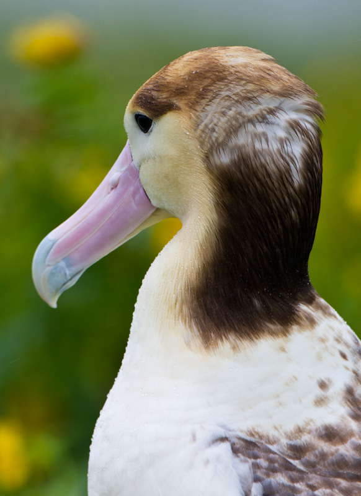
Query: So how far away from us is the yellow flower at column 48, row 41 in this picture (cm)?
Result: 94.5 cm.
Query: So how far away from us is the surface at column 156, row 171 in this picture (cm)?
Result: 61.5 cm.
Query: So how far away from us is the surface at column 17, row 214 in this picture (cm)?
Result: 94.6 cm.
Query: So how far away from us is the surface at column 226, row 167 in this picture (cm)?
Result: 57.5 cm.
